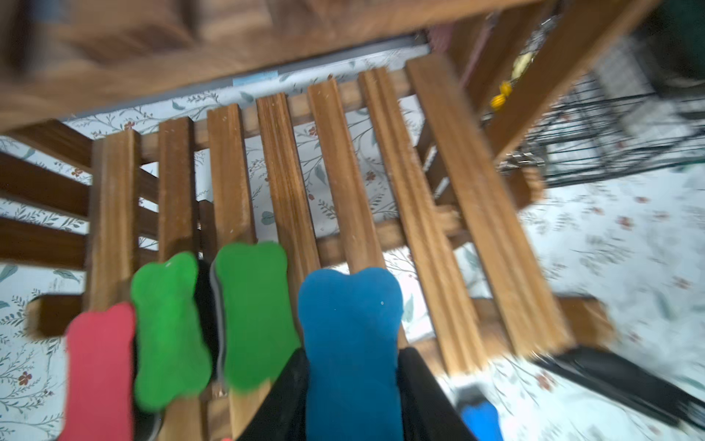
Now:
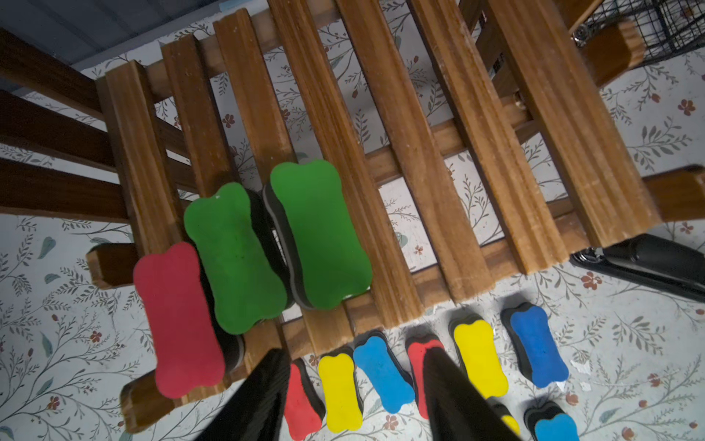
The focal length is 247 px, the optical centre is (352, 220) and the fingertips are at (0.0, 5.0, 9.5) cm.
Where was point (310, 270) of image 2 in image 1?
[238, 348]
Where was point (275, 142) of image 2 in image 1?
[237, 217]
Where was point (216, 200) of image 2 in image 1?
[166, 267]
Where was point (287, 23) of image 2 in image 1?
[268, 120]
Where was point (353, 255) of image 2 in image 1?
[283, 339]
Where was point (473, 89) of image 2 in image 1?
[414, 197]
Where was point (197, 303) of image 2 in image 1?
[120, 370]
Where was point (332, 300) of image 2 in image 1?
[251, 382]
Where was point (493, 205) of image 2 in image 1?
[425, 303]
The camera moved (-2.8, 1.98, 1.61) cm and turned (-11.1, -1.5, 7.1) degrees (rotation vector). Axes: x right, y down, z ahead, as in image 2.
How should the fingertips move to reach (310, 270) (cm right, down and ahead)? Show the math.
Same point in image 1: (238, 348)
Lens distortion: small
Without the rotation = (238, 348) rotated by (11.1, 1.5, -7.1) degrees = (267, 303)
Disparity in x = 267 - 310 = -43 px
Pixels from centre = 267 - 352 = -85 px
Depth = (focal length * move right - pixels from centre * move ahead) / disparity = (247 * (-2.8) - (-85) * 1.61) / (-43) = (-691.6 - (-136.85)) / (-43) = -554.75 / (-43) = 12.9 cm
Right of the camera: about -2.1 cm
Down from the camera: about 2.4 cm
From the fingertips = (right, down, depth) - fingertips = (-2.1, 2.4, 12.9) - (0.0, 5.0, 9.5) = (-2.1, -2.6, 3.4) cm
Between the fingers? no
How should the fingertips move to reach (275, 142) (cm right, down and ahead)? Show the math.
Same point in image 1: (237, 217)
Lens distortion: small, but non-square pixels can throw off triangulation
Estimated depth: about 15.0 cm
Right of the camera: about -4.7 cm
Down from the camera: about -4.4 cm
From the fingertips = (right, down, depth) - fingertips = (-4.7, -4.4, 15.0) - (0.0, 5.0, 9.5) = (-4.7, -9.4, 5.5) cm
Between the fingers? no
